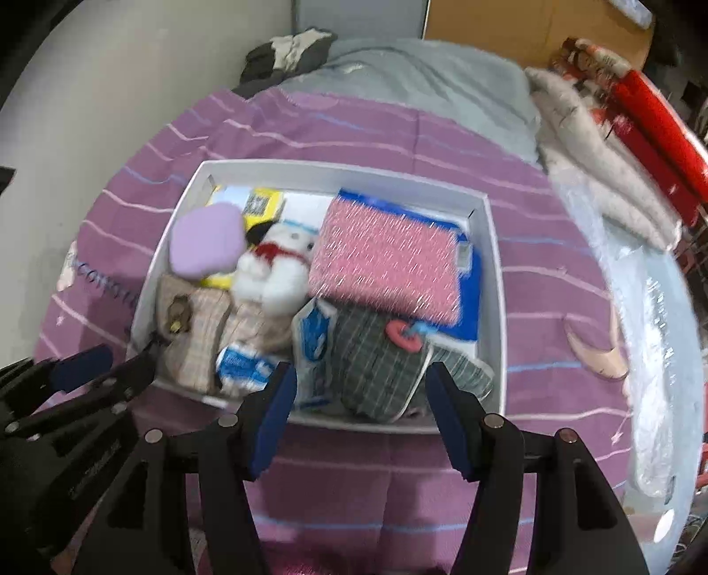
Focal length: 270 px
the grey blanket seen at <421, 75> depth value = 41 cm.
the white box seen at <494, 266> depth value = 19 cm.
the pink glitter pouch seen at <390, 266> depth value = 17 cm.
